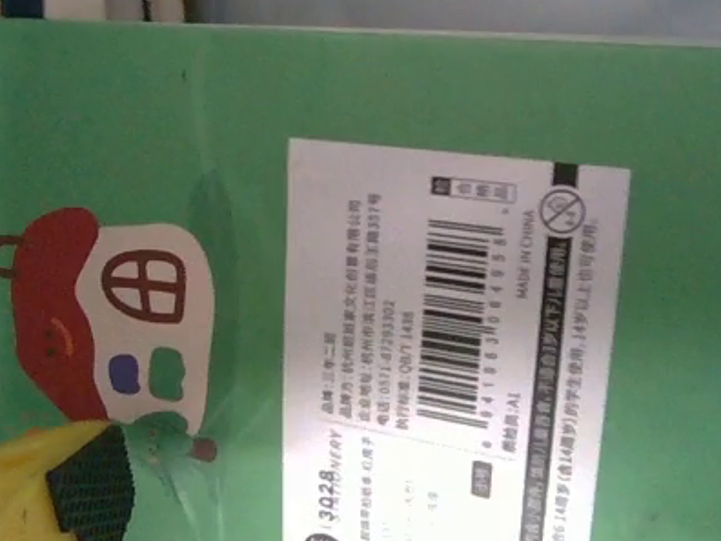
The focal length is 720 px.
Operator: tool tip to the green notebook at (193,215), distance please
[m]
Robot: 0.043 metres.
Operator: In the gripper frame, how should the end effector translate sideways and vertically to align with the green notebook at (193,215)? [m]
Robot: Left: 0.029 metres and up: 0.028 metres.
